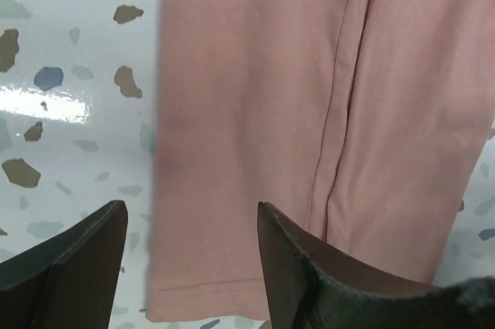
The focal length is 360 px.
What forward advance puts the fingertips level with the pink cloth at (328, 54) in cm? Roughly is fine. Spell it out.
ten centimetres
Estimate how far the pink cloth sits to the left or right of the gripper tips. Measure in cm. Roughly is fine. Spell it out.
right: eight centimetres
